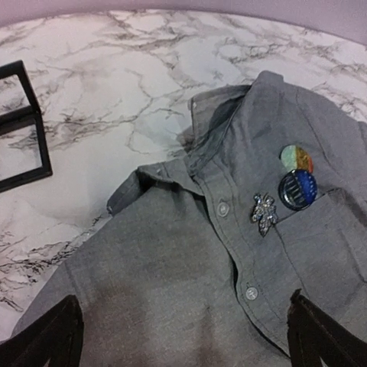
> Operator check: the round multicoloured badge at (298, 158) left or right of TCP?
Right.
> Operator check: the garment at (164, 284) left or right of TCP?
Left.
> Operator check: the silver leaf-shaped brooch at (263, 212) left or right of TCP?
Right.
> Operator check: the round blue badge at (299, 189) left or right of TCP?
Right.
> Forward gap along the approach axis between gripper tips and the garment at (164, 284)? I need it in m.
0.071m.
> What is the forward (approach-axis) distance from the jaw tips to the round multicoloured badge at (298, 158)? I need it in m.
0.189m.
